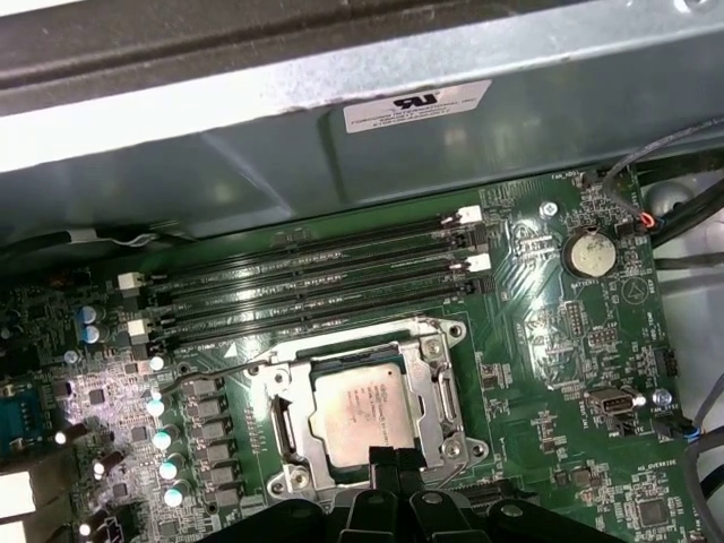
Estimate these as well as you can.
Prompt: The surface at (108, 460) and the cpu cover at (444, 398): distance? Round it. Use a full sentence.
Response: The estimated distance from the cpu cover at (444, 398) to the surface at (108, 460) is 6 inches.

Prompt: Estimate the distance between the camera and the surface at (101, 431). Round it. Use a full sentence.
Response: In this image, the depth of the surface at (101, 431) is roughly 8 inches.

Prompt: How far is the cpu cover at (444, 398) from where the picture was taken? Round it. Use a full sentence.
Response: The image puts the cpu cover at (444, 398) at a depth of 8 inches.

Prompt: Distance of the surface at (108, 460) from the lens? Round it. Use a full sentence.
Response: Along the camera's viewing axis, the surface at (108, 460) is 8 inches out.

